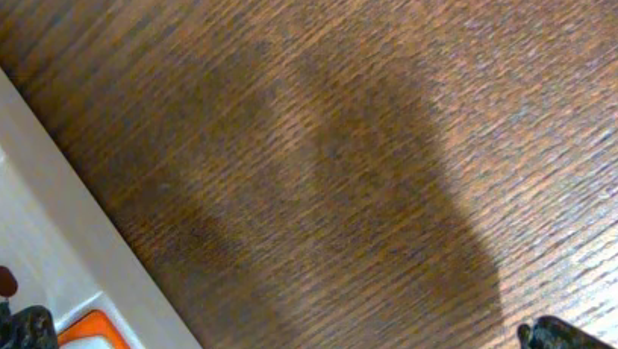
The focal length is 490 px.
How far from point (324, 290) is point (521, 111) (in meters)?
0.06

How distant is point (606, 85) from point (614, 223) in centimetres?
2.9

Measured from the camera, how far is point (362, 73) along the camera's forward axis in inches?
4.27

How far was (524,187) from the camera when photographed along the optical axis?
107 millimetres

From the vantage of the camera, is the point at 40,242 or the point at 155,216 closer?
the point at 40,242

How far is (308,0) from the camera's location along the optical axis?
0.11 metres

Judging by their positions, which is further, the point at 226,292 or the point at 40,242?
the point at 226,292

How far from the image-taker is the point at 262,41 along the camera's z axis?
111mm

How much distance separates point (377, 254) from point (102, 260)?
0.06m

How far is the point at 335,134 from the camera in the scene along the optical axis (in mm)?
111

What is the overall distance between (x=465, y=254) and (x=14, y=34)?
12.2 centimetres

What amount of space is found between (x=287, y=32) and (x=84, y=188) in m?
0.06

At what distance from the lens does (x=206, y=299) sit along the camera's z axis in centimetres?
12.2

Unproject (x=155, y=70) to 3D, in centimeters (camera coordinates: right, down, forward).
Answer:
(-3.7, -2.5, 11.6)

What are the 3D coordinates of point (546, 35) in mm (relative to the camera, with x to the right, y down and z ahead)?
(49, -29, 101)

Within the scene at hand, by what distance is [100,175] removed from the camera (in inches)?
4.80

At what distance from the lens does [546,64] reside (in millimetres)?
102

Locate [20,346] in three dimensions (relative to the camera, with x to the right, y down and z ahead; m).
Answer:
(-0.049, 0.029, 0.083)

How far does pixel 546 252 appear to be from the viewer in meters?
0.11

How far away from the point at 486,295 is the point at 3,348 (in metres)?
0.10
